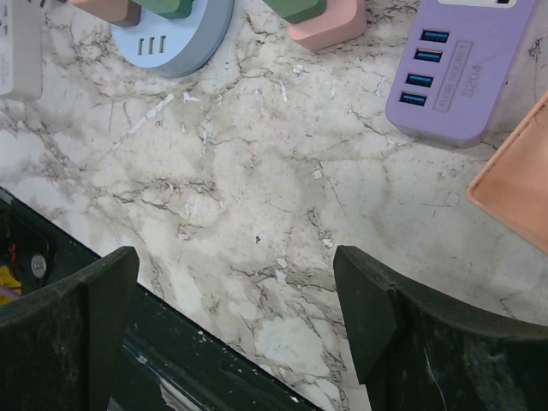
**Question:** Which is further into the scene, the surface at x=241, y=322 or the surface at x=475, y=221?
**Answer:** The surface at x=241, y=322

**Question:** For this image, determine the depth of the surface at x=9, y=97. In m, please.
**Answer:** Roughly 0.404 m

**Question:** depth from camera for the surface at x=495, y=235
In m, please.
**Answer:** Roughly 0.205 m

**Question:** From this vantage point, how far off is the surface at x=60, y=225, in m?
**Answer:** Roughly 0.400 m

**Question:** Where along the depth axis is the surface at x=357, y=144, counting from the camera, in m?
**Answer:** Roughly 0.239 m

